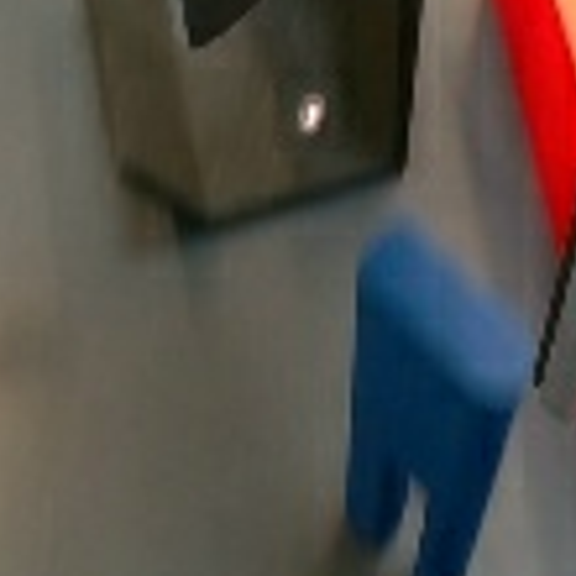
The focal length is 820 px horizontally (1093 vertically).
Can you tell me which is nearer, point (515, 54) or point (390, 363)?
point (390, 363)

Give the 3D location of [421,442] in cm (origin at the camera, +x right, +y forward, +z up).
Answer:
(3.1, 18.8, -2.7)

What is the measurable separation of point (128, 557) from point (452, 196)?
6.07 inches

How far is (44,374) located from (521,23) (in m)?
0.207

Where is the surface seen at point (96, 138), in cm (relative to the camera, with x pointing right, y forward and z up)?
(-7.5, 32.7, 4.4)

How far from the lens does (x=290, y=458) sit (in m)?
0.264

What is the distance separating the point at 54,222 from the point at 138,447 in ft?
0.264

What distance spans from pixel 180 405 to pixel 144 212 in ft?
0.213

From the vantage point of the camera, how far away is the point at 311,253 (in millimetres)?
300

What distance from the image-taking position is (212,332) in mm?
286

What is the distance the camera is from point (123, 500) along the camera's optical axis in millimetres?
259

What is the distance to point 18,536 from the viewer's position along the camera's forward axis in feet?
0.837

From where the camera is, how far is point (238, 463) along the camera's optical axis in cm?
26.4

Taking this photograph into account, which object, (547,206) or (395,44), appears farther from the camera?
(547,206)

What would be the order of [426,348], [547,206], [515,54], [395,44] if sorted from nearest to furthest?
[426,348], [395,44], [547,206], [515,54]

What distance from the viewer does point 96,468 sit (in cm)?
26.4

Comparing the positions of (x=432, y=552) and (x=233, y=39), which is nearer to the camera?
(x=432, y=552)

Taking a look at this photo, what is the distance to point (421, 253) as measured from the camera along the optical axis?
0.173 metres

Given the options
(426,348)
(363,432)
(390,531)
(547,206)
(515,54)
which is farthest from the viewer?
(515,54)

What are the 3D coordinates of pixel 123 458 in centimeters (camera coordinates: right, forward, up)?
(-5.3, 26.6, -4.1)

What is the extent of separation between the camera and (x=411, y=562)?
0.247 metres

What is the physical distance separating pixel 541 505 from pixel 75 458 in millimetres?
150

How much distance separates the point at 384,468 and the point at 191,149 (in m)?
0.136
